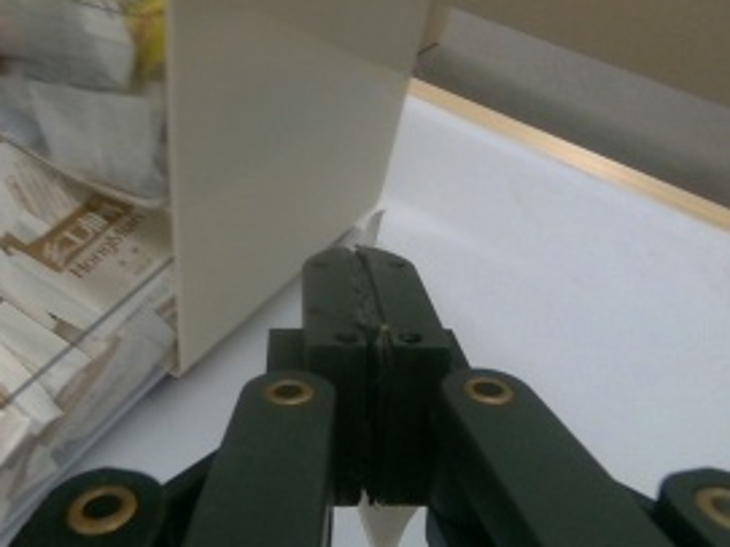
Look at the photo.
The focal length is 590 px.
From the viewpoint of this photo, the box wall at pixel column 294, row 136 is 0.209 m away.
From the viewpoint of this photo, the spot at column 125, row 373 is 0.199 m away.
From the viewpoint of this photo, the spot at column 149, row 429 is 0.229 m away.
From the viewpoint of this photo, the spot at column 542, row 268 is 0.351 m away.
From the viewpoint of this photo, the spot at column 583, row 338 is 0.318 m away.
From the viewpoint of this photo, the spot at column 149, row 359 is 0.208 m away.
